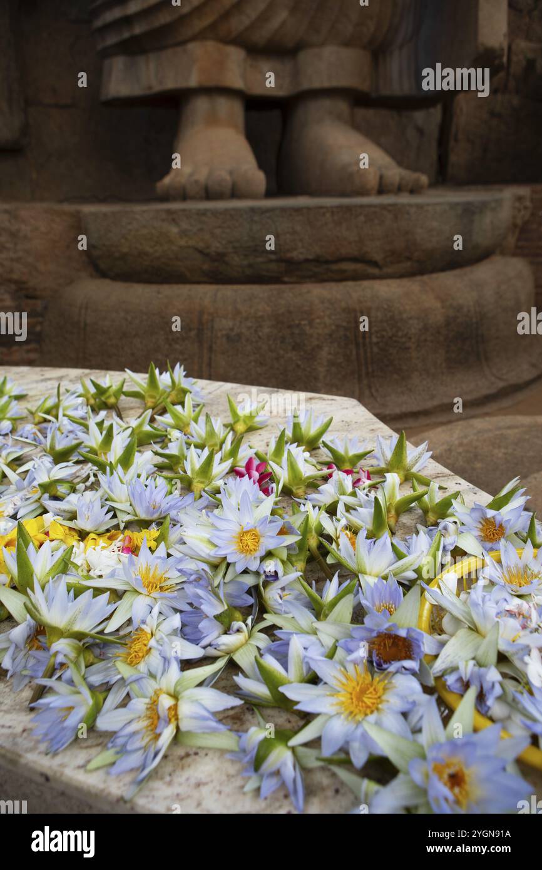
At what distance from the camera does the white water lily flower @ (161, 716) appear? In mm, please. 691 millimeters
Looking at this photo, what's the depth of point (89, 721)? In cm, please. 69.9 centimeters
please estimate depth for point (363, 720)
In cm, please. 67.9 centimeters
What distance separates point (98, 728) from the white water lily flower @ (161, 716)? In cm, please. 4.3 centimeters
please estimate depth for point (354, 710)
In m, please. 0.683 meters
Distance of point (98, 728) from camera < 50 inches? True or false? True
